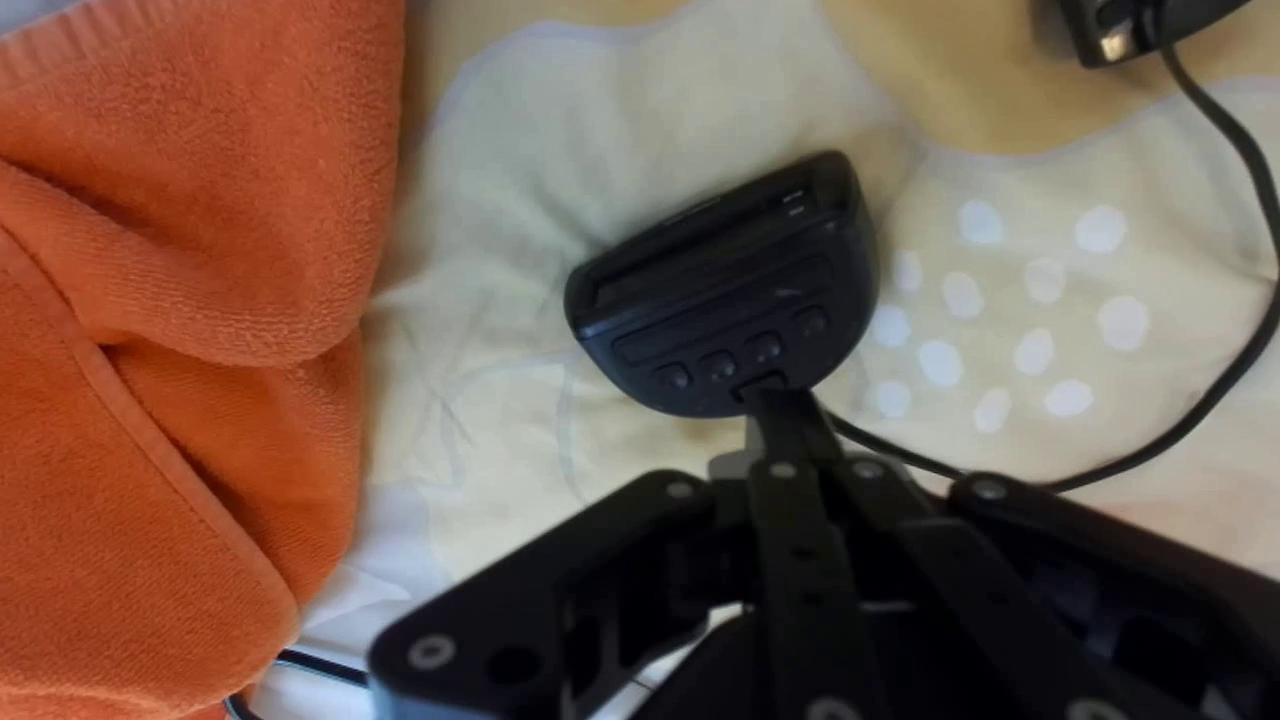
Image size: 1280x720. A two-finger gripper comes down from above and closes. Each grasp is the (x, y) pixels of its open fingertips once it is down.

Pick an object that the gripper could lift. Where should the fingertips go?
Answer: [[646, 210], [748, 395]]

